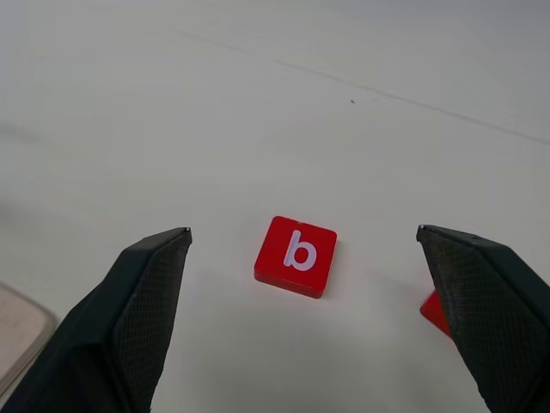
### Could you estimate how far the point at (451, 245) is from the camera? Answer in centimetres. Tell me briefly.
The camera sees the point at (451, 245) at a depth of 8.7 centimetres.

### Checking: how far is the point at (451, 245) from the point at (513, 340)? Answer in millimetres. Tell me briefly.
Straight-line distance, the point at (451, 245) to the point at (513, 340): 27 millimetres.

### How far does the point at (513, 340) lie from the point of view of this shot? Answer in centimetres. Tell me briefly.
The z-distance from the camera to the point at (513, 340) is 6.4 centimetres.

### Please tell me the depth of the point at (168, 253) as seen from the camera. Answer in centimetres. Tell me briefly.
In camera coordinates, the point at (168, 253) has a depth of 8.4 centimetres.

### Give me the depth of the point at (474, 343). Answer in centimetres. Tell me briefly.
Seen from the camera, the point at (474, 343) lies at a depth of 7.6 centimetres.

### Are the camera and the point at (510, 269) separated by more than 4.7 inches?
No.

